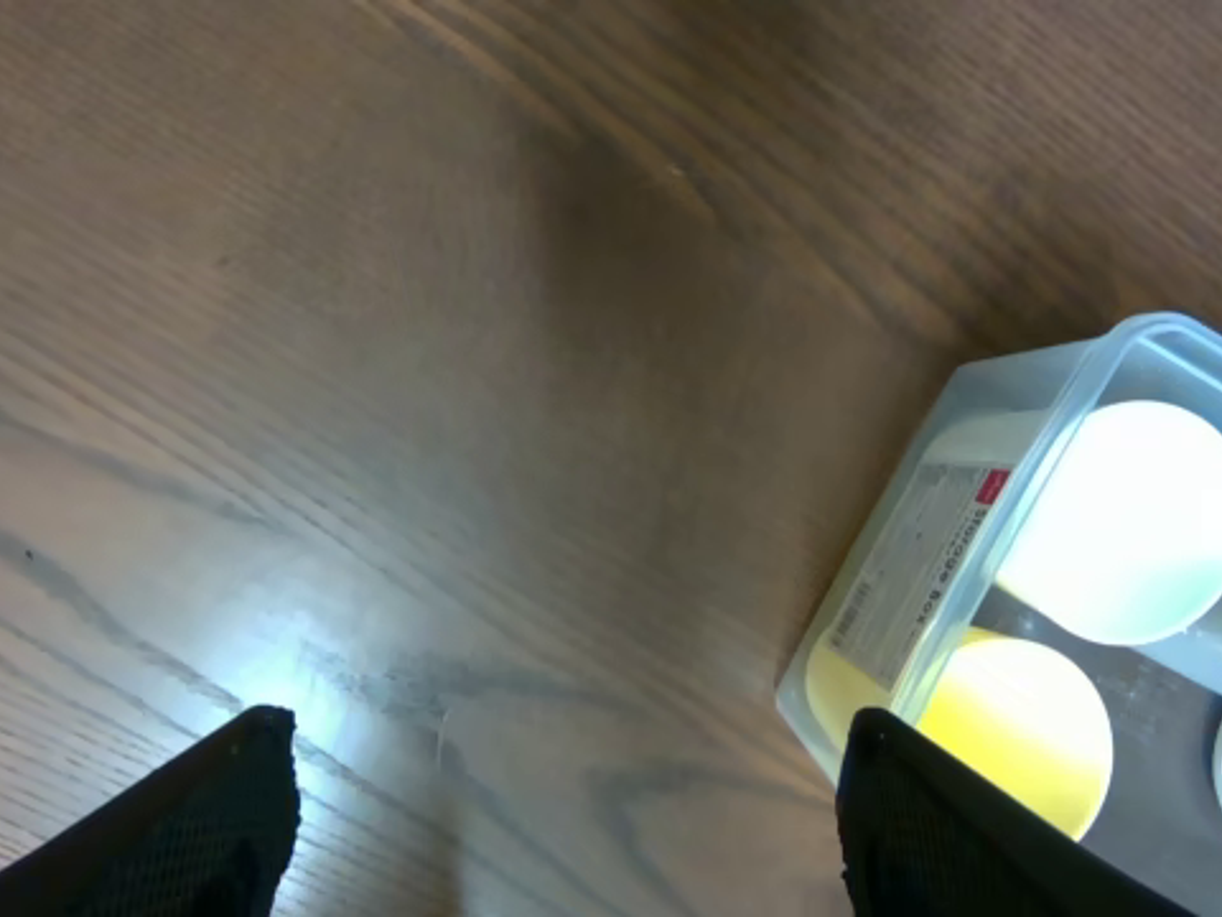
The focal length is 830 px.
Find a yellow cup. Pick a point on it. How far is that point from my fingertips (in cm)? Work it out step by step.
Where the fingertips would meet: pixel (547, 752), depth ≈ 9.5 cm
Yellow cup: pixel (1017, 714), depth ≈ 25.5 cm
Forward = object depth - fingertip depth = 25.5 - 9.5 = 16.0 cm
Right of the fingertips ≈ 14.4 cm
Down from the fingertips ≈ 4.5 cm
Straight-line distance = sqrt(forward^2 + right^2 + down^2) = sqrt(16.0^2 + 14.4^2 + 4.5^2) = 22.0 cm
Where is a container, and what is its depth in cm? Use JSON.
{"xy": [910, 589], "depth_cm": 26.9}
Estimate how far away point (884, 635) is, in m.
0.272
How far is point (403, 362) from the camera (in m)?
0.308
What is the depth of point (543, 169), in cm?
30.8
